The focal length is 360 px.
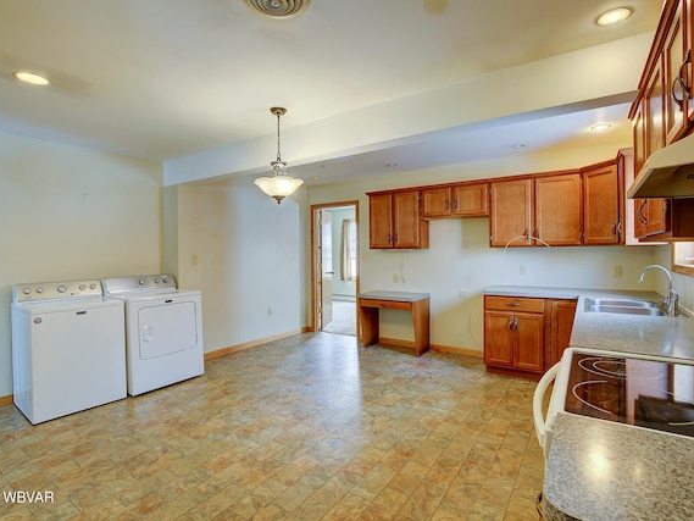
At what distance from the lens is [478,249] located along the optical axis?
4.52 metres

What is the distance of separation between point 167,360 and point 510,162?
432 centimetres

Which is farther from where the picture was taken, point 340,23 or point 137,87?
point 137,87

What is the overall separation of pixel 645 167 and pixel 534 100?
135cm

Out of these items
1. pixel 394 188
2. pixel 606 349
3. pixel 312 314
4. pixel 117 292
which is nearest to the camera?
pixel 606 349

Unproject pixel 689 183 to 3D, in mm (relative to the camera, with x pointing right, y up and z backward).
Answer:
(1179, 264, -1258)

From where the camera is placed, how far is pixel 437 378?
148 inches

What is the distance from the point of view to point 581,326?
210 cm

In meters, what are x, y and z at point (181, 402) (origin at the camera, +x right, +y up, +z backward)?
(-1.49, -1.27, -3.26)

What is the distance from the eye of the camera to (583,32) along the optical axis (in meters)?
1.86

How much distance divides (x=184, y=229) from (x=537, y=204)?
4.02 m

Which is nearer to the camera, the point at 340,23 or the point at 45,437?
the point at 340,23

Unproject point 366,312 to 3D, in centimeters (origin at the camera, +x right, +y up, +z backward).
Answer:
(27, -73, -506)

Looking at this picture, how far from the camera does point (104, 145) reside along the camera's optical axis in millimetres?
3677

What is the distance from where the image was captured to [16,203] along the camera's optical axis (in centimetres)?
331

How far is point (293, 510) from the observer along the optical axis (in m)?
1.86

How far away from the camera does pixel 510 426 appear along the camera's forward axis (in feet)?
8.97

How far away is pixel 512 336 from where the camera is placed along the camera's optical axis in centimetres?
376

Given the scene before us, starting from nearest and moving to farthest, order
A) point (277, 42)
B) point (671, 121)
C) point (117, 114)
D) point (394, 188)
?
point (671, 121) → point (277, 42) → point (117, 114) → point (394, 188)

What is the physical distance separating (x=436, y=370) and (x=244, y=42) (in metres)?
3.53

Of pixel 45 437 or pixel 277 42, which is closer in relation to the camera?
pixel 277 42

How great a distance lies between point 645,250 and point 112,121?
510cm

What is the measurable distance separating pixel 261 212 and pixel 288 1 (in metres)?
3.88
